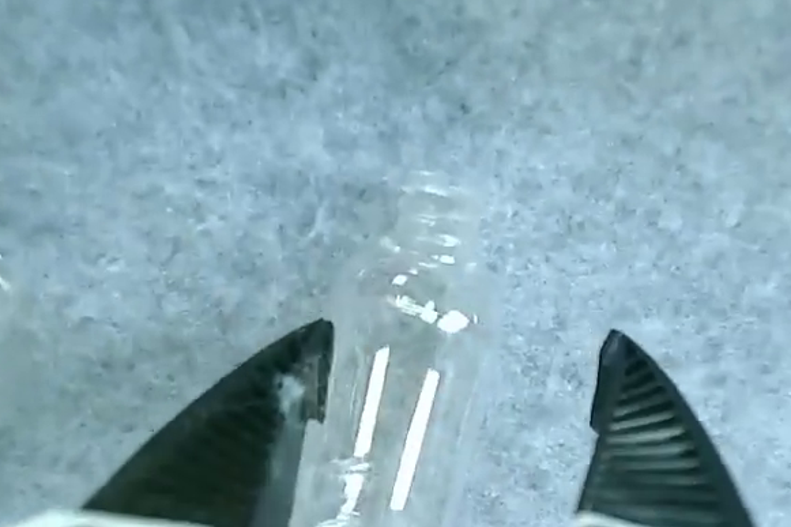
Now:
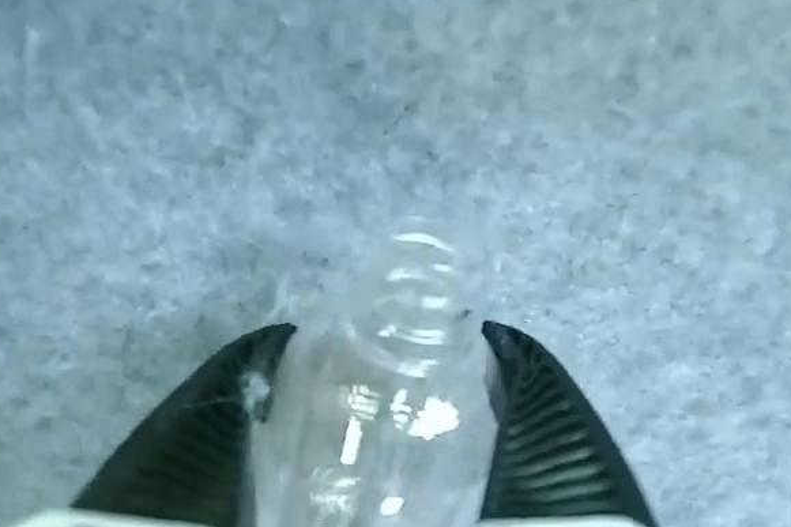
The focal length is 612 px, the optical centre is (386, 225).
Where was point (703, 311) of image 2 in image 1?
[678, 272]
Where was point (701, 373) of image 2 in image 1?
[672, 330]
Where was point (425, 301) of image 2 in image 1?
[446, 236]
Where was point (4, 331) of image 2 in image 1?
[61, 229]
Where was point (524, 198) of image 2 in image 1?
[537, 155]
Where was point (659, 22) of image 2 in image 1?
[664, 16]
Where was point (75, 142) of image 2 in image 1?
[157, 60]
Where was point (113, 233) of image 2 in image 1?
[178, 147]
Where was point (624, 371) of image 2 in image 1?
[606, 320]
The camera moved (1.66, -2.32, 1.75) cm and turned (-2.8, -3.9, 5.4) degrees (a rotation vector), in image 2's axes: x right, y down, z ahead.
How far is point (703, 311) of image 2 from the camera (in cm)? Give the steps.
Match in image 1: (678, 272)
Lens distortion: small
Without the rotation = (678, 272) rotated by (2.8, 3.9, -5.4) degrees = (732, 213)
Shift in y = 213 − 311 = -98 px
Pixels from centre = 213 − 225 = -12 px
Depth = (focal length × move down − pixels from centre × move ahead) ÷ shift = (612 × (-2.32) − (-12) × 1.75) ÷ (-98) = (-1419.84 − (-21)) ÷ (-98) = -1398.84 ÷ (-98) = 14.3 cm
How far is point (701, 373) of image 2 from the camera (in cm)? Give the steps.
Match in image 1: (672, 330)
Lens distortion: small
Without the rotation = (672, 330) rotated by (2.8, 3.9, -5.4) degrees = (730, 273)
Shift in y = 273 − 373 = -100 px
Pixels from centre = 273 − 225 = 48 px
Depth = (focal length × move down − pixels from centre × move ahead) ÷ shift = (612 × (-2.32) − 48 × 1.75) ÷ (-100) = (-1419.84 − 84) ÷ (-100) = -1503.84 ÷ (-100) = 15.0 cm
